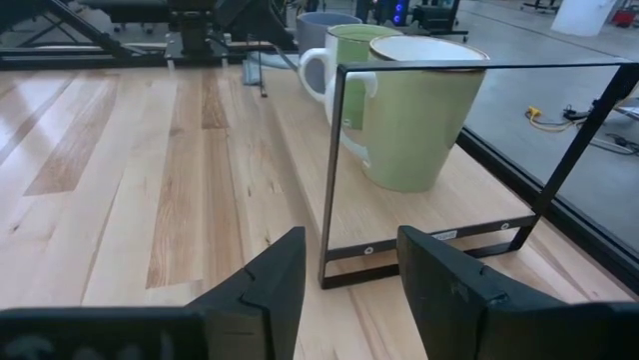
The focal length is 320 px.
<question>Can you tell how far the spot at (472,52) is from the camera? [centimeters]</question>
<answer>27.2 centimeters</answer>
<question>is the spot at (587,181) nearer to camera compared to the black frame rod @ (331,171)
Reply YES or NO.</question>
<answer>NO</answer>
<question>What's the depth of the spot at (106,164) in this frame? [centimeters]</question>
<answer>38.4 centimeters</answer>
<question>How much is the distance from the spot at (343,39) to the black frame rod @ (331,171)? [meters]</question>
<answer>0.178 meters</answer>
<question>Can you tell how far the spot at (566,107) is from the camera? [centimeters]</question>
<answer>290.9 centimeters</answer>
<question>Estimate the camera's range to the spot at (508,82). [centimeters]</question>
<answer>335.6 centimeters</answer>
